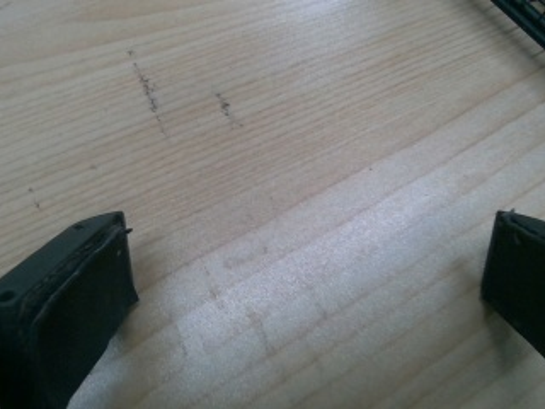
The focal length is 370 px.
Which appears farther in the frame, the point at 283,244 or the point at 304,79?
the point at 304,79

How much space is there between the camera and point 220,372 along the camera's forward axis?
0.092 metres

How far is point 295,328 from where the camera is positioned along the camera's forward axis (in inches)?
3.73

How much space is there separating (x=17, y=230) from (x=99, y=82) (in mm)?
57

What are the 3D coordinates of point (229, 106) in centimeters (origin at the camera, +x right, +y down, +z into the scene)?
(-1.5, -3.3, 12.3)

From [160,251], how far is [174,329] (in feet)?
0.071

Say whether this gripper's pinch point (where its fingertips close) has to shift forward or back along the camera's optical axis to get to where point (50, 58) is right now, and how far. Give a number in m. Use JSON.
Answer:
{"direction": "forward", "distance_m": 0.022}

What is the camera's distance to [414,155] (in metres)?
0.114

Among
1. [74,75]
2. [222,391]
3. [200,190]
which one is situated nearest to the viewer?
[222,391]

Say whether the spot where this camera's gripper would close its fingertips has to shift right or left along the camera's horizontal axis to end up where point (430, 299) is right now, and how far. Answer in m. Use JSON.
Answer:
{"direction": "right", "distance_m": 0.034}

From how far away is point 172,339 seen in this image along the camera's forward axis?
96 millimetres

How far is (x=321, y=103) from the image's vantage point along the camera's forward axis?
123mm

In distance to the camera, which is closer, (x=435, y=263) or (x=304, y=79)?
(x=435, y=263)

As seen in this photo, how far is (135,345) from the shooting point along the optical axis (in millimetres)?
92

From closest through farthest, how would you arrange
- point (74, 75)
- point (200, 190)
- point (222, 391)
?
1. point (222, 391)
2. point (200, 190)
3. point (74, 75)

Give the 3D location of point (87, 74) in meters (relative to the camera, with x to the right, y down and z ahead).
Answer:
(-0.067, -0.047, 0.132)

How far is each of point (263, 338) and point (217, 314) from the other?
13 mm

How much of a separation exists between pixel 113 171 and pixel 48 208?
2.2 centimetres

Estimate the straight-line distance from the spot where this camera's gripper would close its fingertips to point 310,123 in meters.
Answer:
0.035

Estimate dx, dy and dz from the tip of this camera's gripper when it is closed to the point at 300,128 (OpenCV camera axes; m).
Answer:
(0.001, -0.032, 0.006)

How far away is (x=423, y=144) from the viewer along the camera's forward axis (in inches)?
4.58

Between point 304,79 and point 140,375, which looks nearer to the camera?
point 140,375

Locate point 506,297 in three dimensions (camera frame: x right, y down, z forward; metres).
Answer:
(0.051, 0.020, 0.081)

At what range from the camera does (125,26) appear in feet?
0.459

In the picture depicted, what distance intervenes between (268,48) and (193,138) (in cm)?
4.5

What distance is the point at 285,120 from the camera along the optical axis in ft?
0.396

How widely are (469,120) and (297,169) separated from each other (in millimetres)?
58
